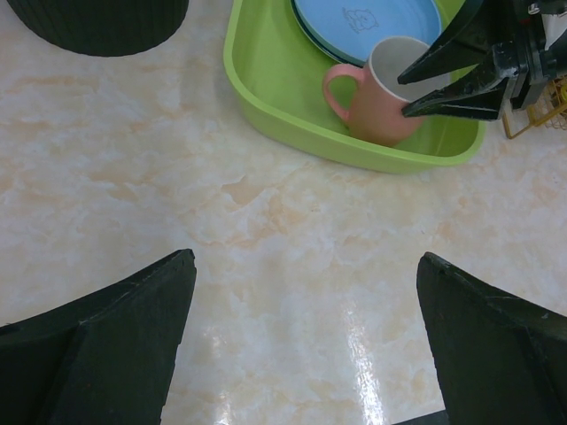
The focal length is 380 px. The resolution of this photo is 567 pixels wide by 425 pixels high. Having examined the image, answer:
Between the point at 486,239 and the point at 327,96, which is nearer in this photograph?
the point at 327,96

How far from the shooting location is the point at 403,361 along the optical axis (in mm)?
370

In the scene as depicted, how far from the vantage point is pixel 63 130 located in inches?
14.78

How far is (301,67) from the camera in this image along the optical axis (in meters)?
0.46

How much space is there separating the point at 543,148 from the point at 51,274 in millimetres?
598

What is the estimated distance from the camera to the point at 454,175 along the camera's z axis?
1.499 feet

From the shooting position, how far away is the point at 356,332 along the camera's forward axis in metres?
0.37

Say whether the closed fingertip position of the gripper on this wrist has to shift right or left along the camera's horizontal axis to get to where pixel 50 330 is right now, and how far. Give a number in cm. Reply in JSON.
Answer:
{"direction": "left", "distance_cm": 5.3}

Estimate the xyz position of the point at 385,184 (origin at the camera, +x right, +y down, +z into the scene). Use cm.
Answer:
(11.7, -3.2, 43.2)

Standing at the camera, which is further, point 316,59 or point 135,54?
point 316,59

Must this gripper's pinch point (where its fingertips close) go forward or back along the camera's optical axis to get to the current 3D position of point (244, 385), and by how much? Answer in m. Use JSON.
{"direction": "forward", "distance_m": 0.185}

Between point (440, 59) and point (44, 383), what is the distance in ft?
1.10

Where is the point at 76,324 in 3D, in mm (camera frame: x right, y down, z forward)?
(-42, 23, 80)

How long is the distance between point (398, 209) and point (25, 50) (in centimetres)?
42.1

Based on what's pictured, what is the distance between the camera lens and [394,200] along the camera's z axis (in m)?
0.43

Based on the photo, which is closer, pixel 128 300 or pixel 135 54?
pixel 128 300

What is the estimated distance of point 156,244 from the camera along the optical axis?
35.8 centimetres

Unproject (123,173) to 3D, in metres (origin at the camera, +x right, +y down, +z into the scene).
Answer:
(-0.153, -0.037, 0.374)

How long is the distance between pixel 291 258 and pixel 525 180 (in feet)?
1.09

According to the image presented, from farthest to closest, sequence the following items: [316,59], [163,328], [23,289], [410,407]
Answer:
1. [316,59]
2. [410,407]
3. [23,289]
4. [163,328]

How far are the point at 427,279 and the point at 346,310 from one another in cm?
25.4

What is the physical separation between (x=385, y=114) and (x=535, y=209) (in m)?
0.26

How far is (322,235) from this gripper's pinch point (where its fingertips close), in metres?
0.25

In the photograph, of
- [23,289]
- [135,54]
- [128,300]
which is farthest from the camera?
[135,54]

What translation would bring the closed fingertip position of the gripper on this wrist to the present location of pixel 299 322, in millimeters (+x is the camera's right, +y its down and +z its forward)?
(8, 85, 213)

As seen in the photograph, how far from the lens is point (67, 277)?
1.096 feet

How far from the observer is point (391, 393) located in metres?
0.36
